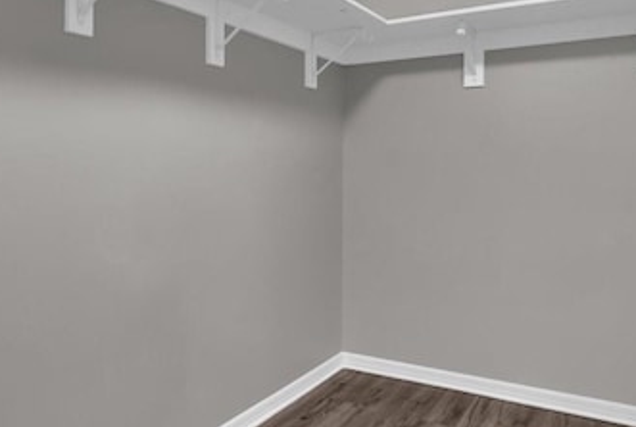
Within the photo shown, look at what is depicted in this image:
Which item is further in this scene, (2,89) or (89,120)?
(89,120)

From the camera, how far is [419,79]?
3.20 m

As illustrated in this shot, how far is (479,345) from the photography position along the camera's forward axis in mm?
3180

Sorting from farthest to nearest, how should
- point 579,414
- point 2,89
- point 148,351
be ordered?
point 579,414 → point 148,351 → point 2,89

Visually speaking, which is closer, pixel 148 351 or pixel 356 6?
pixel 148 351

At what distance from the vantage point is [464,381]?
3.21m

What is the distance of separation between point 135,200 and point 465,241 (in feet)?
6.00

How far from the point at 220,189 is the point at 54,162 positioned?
83 cm

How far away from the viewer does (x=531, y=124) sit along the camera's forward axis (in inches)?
118

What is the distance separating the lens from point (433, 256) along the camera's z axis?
323 centimetres

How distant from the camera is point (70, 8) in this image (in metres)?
1.60

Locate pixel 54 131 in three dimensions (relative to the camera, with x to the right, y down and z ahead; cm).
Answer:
(-76, -23, 160)

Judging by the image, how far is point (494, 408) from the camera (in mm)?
3014

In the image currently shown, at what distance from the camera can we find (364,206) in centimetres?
337

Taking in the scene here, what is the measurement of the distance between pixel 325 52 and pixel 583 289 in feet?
5.38

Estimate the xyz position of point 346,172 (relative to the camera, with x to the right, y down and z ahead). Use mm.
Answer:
(143, -240, 3404)

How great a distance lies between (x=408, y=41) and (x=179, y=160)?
159cm

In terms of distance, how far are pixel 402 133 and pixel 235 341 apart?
145 centimetres

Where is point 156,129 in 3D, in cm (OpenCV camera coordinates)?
(-56, -29, 199)

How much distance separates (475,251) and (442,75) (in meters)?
0.90

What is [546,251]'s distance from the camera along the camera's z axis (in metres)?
3.02

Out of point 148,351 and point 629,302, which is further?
point 629,302

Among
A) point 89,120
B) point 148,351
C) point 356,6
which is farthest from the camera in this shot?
point 356,6
